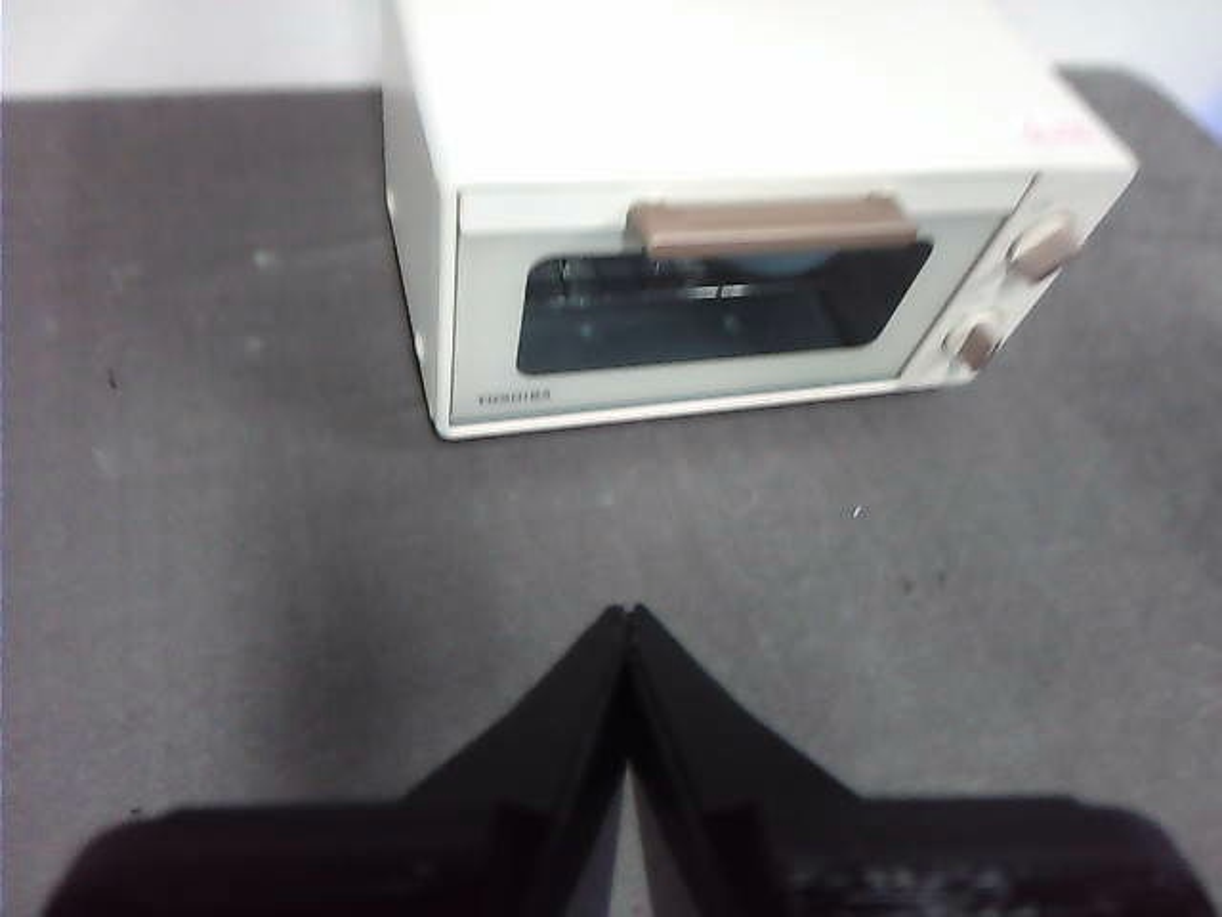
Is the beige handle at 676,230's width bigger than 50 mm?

No.

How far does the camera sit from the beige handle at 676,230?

377 mm.

